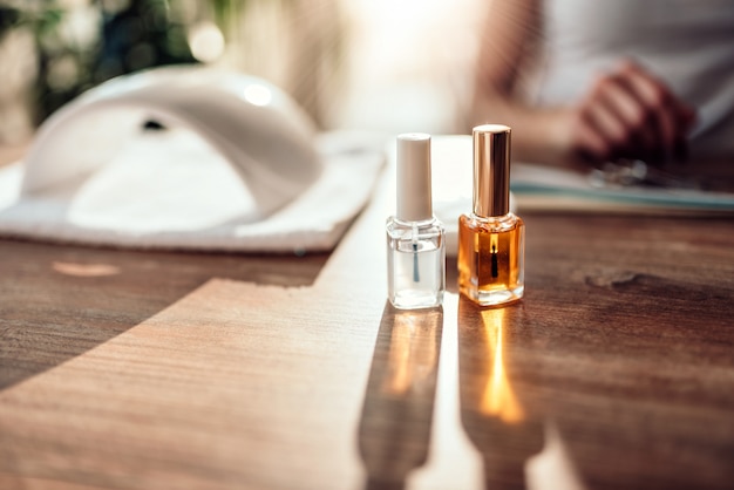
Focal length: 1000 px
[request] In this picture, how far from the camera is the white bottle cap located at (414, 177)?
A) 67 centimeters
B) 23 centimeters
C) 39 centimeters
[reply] C) 39 centimeters
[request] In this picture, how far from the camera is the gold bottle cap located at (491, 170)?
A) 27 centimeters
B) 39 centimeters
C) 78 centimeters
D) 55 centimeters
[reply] B) 39 centimeters
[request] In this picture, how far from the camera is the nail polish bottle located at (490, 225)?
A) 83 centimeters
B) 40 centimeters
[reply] B) 40 centimeters
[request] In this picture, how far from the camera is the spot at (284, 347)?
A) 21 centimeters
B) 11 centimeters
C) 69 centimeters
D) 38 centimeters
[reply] D) 38 centimeters
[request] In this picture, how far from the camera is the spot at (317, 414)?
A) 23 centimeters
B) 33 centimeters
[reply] B) 33 centimeters
